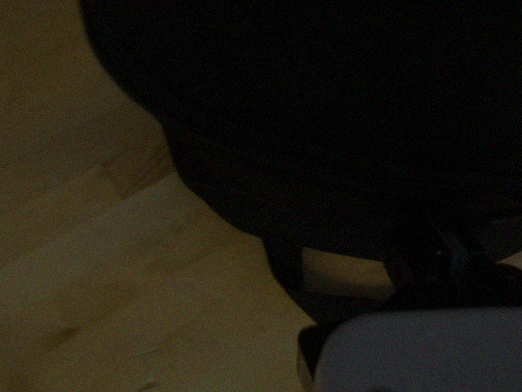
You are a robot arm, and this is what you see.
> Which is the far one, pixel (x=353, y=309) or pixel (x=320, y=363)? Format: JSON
{"estimate": "pixel (x=353, y=309)"}
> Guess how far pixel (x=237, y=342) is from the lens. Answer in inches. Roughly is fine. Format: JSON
{"estimate_in": 9}
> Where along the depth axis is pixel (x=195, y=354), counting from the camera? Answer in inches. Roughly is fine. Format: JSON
{"estimate_in": 9}
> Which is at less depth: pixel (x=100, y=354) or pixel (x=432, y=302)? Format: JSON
{"estimate": "pixel (x=432, y=302)"}
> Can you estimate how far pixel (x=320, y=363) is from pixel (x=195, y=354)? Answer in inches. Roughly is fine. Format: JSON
{"estimate_in": 7}
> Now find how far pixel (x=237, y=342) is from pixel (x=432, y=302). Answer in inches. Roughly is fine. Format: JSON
{"estimate_in": 6}
